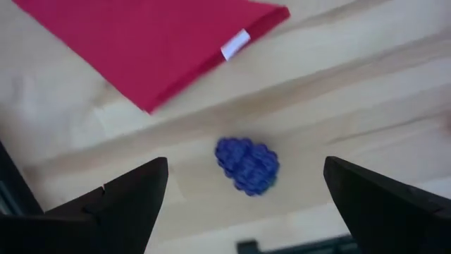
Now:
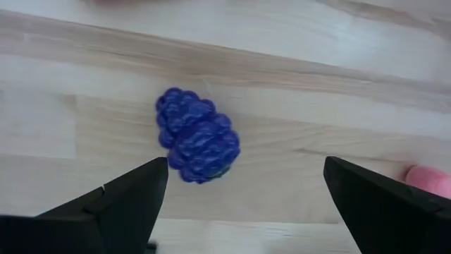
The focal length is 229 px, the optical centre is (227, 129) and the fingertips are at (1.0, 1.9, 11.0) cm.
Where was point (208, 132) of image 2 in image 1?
[250, 162]
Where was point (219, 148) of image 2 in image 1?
[261, 170]
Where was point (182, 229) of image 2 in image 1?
[268, 226]
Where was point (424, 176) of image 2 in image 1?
out of view
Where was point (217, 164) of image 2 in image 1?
[265, 179]
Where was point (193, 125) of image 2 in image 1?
[241, 160]
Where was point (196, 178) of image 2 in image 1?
[255, 192]
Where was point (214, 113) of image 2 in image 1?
[252, 146]
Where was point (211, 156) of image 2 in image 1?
[259, 176]
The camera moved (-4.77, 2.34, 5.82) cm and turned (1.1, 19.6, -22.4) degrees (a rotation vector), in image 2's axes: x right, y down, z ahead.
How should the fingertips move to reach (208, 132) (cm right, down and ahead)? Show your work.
Match in image 1: (250, 162)
Lens distortion: small
Corrected for the turn = (250, 162) rotated by (-1.1, -19.6, 22.4) degrees = (156, 159)
Disparity in x = 156 − 208 = -52 px
Pixels from centre = 156 − 227 = -71 px
Depth = (focal length × move right − pixels from centre × move ahead) / disparity = (229 × (-4.77) − (-71) × 5.82) / (-52) = (-1092.33 − (-413.22)) / (-52) = -679.11 / (-52) = 13.1 cm
Right of the camera = (x − centre x) × depth / focal length = (208 − 227) × 13.1 / 229 = -1.1 cm
Down from the camera = (y − centre y) × depth / focal length = (132 − 129) × 13.1 / 229 = 0.2 cm
From the fingertips = (right, down, depth) − fingertips = (-1.1, 0.2, 13.1) − (1.0, 1.9, 11.0) = (-2.1, -1.7, 2.1) cm
Between the fingers? no
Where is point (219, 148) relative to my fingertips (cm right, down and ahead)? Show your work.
Match in image 1: (261, 170)
Lens distortion: small
Corrected for the turn = (261, 170) rotated by (-1.1, -19.6, 22.4) degrees = (164, 170)
Disparity in x = 164 − 219 = -55 px
Pixels from centre = 164 − 227 = -63 px
Depth = (focal length × move right − pixels from centre × move ahead) / disparity = (229 × (-4.77) − (-63) × 5.82) / (-55) = (-1092.33 − (-366.66)) / (-55) = -725.67 / (-55) = 13.2 cm
Right of the camera = (x − centre x) × depth / focal length = (219 − 227) × 13.2 / 229 = -0.5 cm
Down from the camera = (y − centre y) × depth / focal length = (148 − 129) × 13.2 / 229 = 1.1 cm
From the fingertips = (right, down, depth) − fingertips = (-0.5, 1.1, 13.2) − (1.0, 1.9, 11.0) = (-1.5, -0.8, 2.2) cm
Between the fingers? no
